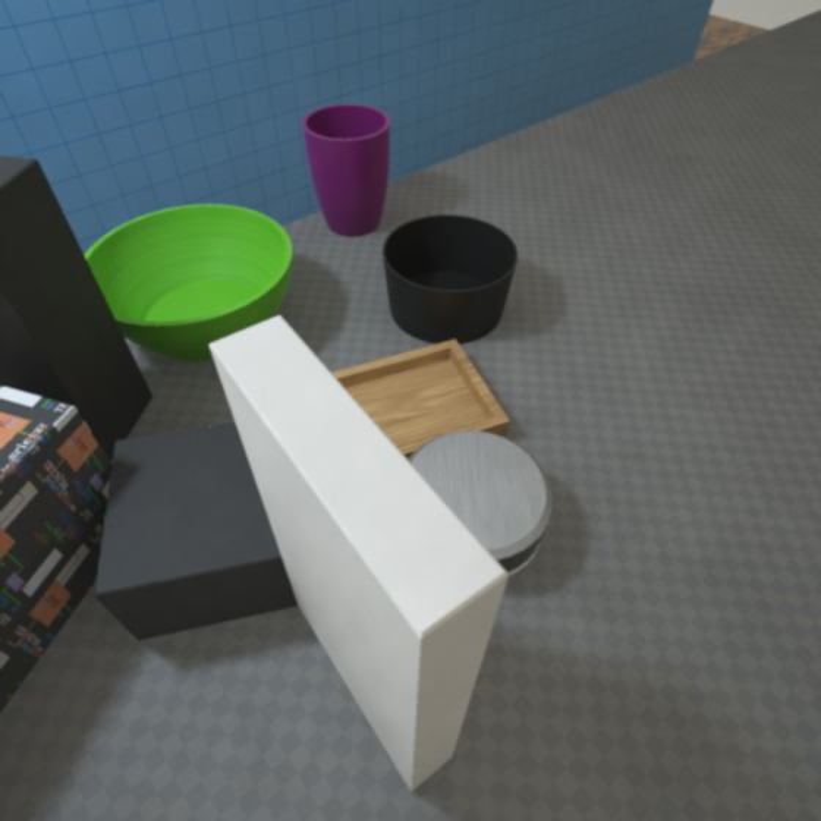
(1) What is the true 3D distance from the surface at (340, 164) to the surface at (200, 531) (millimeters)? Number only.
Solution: 333
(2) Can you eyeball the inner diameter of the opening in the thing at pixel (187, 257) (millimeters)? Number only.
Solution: 141
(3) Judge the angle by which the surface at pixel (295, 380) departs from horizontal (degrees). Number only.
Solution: 0
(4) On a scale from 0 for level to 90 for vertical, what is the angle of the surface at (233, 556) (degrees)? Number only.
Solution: 0
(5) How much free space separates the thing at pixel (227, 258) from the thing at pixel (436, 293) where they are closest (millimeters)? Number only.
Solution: 66
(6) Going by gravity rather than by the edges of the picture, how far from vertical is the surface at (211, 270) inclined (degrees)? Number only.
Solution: 35
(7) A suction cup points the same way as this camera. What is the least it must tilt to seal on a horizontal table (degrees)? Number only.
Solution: 41
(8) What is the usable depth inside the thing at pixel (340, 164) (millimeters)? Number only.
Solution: 88
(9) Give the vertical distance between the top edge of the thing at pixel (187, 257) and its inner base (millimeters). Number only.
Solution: 53
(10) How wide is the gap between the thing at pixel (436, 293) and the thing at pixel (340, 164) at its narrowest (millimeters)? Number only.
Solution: 67
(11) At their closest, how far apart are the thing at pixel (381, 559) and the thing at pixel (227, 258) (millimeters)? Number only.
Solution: 175
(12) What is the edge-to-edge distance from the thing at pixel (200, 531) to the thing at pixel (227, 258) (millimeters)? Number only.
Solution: 86
